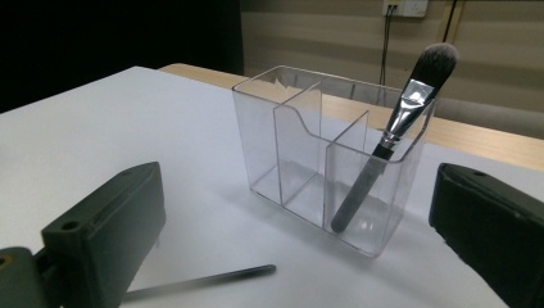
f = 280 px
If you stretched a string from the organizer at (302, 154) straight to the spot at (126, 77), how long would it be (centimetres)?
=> Close to 50.2 cm.
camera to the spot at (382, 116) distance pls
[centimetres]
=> Its depth is about 20.0 cm.
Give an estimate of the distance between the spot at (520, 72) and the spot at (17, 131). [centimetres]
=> I'd say 151.2 cm.
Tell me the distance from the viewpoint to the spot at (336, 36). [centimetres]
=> That's 137.9 cm.
